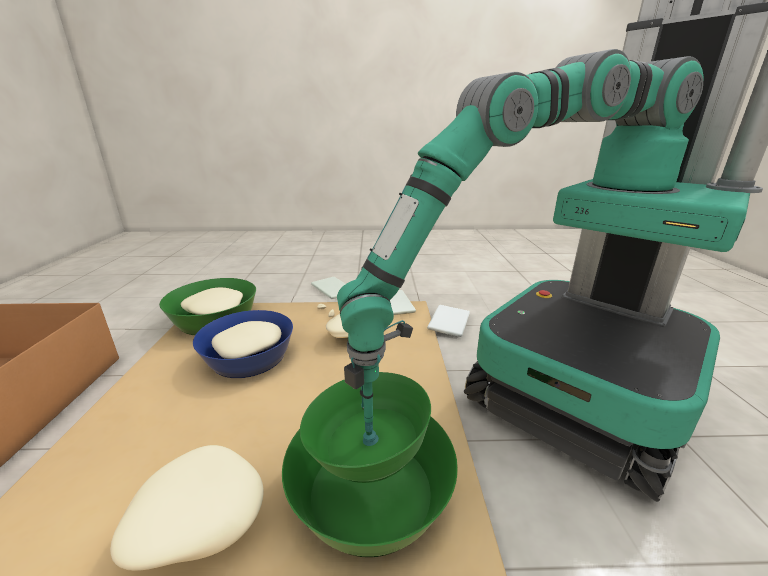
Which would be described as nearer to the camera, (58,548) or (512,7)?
(58,548)

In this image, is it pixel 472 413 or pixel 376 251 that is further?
pixel 472 413

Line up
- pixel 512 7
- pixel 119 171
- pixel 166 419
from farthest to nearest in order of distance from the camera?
pixel 119 171
pixel 512 7
pixel 166 419

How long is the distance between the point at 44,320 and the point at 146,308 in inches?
16.84

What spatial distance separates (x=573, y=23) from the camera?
7.660 feet

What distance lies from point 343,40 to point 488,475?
2.57 metres

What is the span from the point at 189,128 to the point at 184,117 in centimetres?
7.2

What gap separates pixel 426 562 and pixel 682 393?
1.981ft

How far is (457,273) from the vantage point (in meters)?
2.02

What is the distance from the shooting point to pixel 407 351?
130.5cm

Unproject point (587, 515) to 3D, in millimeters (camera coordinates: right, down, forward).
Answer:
(431, 482, 769)

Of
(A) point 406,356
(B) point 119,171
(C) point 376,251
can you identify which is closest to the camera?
(C) point 376,251

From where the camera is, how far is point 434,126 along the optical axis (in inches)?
100.92

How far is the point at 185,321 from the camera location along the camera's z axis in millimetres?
1339

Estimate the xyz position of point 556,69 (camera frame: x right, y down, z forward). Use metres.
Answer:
(0.278, -0.352, 0.584)

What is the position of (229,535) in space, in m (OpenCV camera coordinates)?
(-0.268, 0.430, 0.631)

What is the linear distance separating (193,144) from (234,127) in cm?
32.6

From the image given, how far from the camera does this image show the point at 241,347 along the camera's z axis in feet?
3.82

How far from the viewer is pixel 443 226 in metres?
2.86

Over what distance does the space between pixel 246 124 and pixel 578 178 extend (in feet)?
8.04

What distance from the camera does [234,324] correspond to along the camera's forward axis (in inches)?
53.33

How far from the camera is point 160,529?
61.4 centimetres

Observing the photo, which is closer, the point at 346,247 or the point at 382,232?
the point at 382,232
